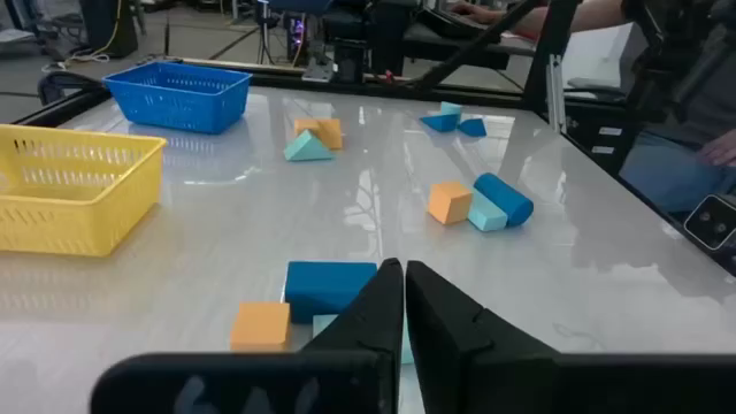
For my depth test, please say which of point (39, 27) and point (66, 216) is the farther object.
point (39, 27)

Which is closer: point (653, 230), point (145, 217)?
point (145, 217)

If I'm looking through this camera, how far away is point (352, 223) in centimeters?
44.0 centimetres

